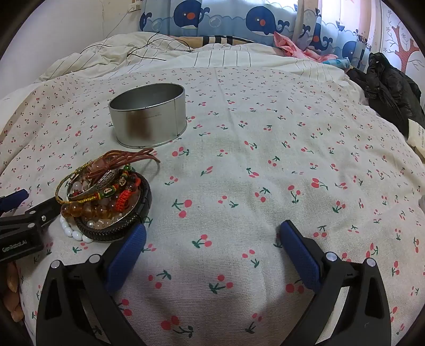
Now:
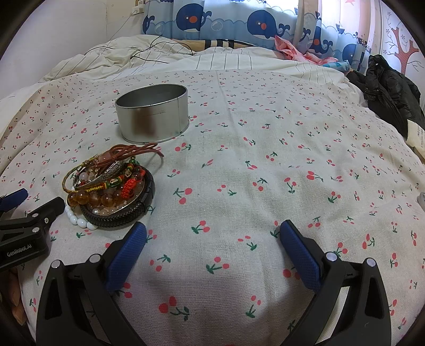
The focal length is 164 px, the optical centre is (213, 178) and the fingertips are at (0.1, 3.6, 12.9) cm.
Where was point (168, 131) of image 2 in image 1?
[164, 133]
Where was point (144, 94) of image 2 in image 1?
[140, 95]
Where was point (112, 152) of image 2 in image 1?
[105, 159]
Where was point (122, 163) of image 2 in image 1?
[117, 170]
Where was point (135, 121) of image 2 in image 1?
[130, 124]
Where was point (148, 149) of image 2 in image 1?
[144, 155]
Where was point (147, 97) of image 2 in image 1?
[142, 98]
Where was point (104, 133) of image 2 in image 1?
[99, 137]
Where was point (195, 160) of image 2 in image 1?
[193, 167]
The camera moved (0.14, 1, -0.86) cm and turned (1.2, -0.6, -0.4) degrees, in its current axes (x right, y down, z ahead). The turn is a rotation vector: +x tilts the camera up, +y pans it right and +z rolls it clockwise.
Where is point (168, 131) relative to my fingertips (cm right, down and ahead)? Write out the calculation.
In image 1: (164, 133)
Lens distortion: small
Corrected for the turn = (164, 133) rotated by (-1.2, 0.6, 0.4) degrees = (166, 136)
Shift in y = 136 - 131 = 5 px, too small to triangulate
Depth by eye: about 18.2 cm
Right of the camera: about -5.3 cm
Down from the camera: about -5.6 cm
From the fingertips = (right, down, depth) - fingertips = (-5.3, -5.6, 18.2) - (0.1, 3.6, 12.9) = (-5.4, -9.2, 5.3) cm
Between the fingers? no
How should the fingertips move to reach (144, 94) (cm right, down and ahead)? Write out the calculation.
In image 1: (140, 95)
Lens distortion: too large to triangulate
Depth by eye: about 21.4 cm
Right of the camera: about -10.6 cm
Down from the camera: about -12.9 cm
From the fingertips = (right, down, depth) - fingertips = (-10.6, -12.9, 21.4) - (0.1, 3.6, 12.9) = (-10.7, -16.5, 8.5) cm
Between the fingers? no
